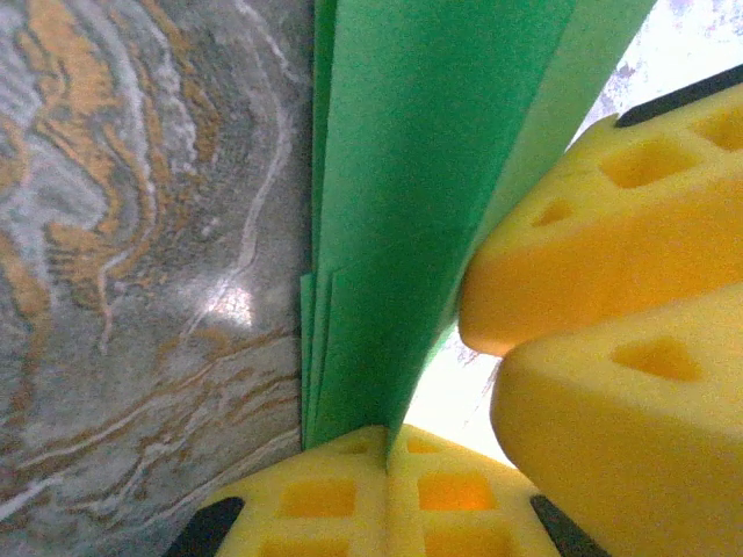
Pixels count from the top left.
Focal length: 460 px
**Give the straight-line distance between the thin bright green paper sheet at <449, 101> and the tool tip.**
Looks like 68 mm.

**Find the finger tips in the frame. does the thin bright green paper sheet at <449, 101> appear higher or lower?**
The thin bright green paper sheet at <449, 101> is higher in the frame.

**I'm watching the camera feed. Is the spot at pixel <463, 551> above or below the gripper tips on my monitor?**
The spot at pixel <463, 551> appears below the gripper tips in the picture.

